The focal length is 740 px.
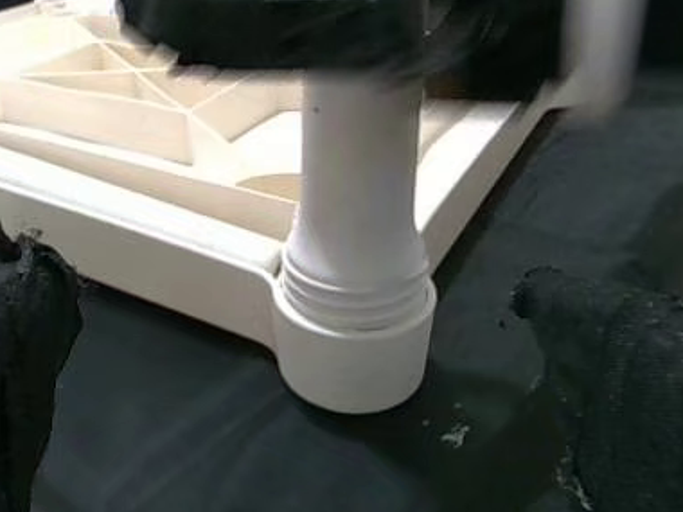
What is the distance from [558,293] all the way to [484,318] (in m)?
0.204

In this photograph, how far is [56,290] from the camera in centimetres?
9.4

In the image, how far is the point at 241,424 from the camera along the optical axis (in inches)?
9.97

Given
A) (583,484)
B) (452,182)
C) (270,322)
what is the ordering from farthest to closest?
(452,182), (270,322), (583,484)

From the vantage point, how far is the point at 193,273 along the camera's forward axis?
29.2 cm

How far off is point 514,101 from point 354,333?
9.3cm

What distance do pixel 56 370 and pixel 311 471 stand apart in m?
0.156

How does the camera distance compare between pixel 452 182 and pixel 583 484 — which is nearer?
pixel 583 484

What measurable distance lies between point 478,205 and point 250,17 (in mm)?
253

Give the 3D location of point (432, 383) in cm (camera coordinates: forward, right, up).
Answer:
(27.1, 3.2, -4.5)

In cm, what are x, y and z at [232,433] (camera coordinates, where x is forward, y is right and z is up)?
(25.0, -3.7, -6.0)

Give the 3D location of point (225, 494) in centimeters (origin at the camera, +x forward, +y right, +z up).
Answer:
(22.9, -3.6, -7.3)

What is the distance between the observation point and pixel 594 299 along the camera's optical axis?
9.4 centimetres

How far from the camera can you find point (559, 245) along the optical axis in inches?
13.92

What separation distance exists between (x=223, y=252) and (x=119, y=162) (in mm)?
100

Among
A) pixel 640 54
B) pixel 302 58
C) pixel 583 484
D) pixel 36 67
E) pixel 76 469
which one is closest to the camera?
pixel 583 484

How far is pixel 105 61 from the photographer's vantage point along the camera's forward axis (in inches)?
20.45

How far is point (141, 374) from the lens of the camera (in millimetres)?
272

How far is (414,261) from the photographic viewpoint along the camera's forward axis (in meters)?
0.239

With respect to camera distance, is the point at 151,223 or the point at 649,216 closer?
the point at 151,223

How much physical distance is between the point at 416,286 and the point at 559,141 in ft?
0.825

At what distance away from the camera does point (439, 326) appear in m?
0.299

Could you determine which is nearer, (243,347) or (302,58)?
(302,58)
